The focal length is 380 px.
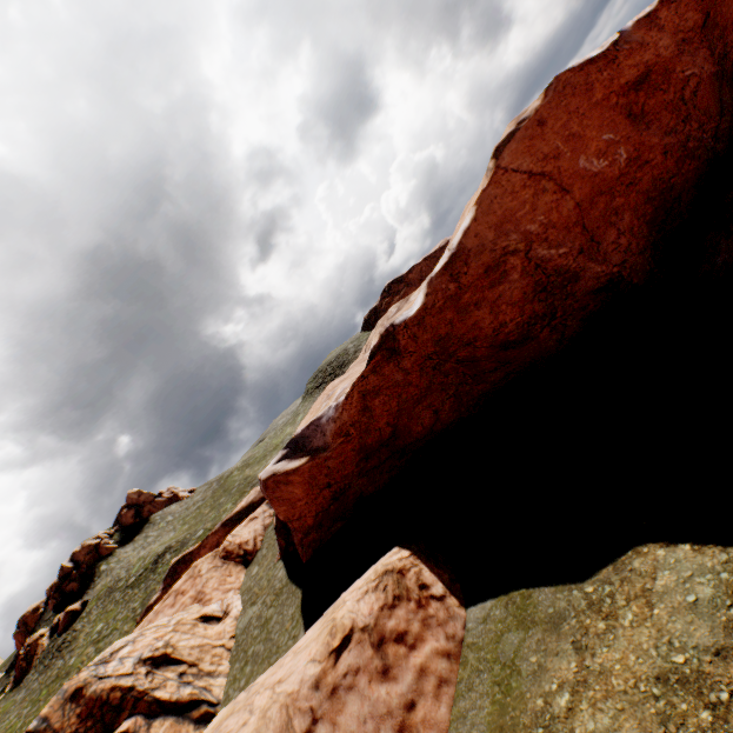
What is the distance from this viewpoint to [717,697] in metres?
6.37

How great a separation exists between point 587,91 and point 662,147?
3977mm

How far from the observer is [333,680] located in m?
10.5

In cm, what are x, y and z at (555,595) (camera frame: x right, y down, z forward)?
(487, 591, 968)

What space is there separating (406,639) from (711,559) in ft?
25.8

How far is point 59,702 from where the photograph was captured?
56.9 ft

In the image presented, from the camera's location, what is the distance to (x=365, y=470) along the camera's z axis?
20582 mm

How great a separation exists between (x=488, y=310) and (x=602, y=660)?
461 inches

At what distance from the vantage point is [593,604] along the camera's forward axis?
8875 mm

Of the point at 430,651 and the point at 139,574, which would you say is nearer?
the point at 430,651

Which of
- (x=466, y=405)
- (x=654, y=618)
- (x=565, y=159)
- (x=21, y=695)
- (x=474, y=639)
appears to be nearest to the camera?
(x=654, y=618)

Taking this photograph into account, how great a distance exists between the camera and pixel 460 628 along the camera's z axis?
36.1 feet

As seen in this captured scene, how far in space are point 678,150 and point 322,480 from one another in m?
22.3

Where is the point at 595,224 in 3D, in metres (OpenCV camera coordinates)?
(9.46, -5.87, 15.62)

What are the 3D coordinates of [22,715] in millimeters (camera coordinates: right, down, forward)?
(-33832, 34406, 36724)

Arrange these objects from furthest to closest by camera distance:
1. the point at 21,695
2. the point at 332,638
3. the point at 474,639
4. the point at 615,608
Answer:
the point at 21,695
the point at 332,638
the point at 474,639
the point at 615,608

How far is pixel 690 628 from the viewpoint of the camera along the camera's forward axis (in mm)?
7269

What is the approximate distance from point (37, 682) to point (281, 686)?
54.3 metres

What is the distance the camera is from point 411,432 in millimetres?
19573

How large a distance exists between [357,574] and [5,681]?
2773 inches

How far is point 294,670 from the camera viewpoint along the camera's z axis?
11.2 meters

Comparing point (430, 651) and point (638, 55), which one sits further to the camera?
point (638, 55)

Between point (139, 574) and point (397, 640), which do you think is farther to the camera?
point (139, 574)
